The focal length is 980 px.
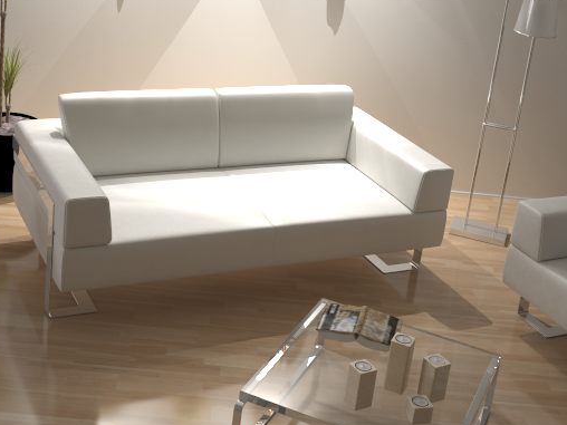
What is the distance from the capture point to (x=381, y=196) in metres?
4.47

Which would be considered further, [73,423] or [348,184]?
[348,184]

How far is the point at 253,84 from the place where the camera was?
17.7 ft

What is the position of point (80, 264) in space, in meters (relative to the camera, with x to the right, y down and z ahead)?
(-0.77, 0.19, 3.74)

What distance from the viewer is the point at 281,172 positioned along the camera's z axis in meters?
4.58

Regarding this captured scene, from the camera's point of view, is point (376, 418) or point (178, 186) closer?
point (376, 418)

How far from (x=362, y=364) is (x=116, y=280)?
1.13 m

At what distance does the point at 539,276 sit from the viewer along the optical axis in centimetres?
406

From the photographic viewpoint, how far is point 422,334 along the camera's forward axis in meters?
3.69

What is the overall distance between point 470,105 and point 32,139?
8.32 ft

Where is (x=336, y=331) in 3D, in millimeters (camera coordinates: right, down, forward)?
(188, 418, 3544)

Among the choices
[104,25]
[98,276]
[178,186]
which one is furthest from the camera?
[104,25]

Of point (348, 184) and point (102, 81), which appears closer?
point (348, 184)

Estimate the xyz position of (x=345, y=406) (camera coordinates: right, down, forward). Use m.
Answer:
(0.20, 0.61, 3.21)

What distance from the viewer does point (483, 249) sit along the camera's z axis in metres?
5.03

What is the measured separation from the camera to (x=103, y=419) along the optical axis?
11.2 ft

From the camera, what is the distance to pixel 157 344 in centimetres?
387

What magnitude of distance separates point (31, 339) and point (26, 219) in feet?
2.10

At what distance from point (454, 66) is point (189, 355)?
2.44 meters

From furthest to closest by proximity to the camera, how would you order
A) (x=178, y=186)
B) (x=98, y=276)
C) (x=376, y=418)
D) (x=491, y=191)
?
(x=491, y=191), (x=178, y=186), (x=98, y=276), (x=376, y=418)

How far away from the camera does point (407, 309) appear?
4.36m

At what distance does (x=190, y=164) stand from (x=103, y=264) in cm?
85

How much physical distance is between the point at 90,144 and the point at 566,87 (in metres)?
2.74
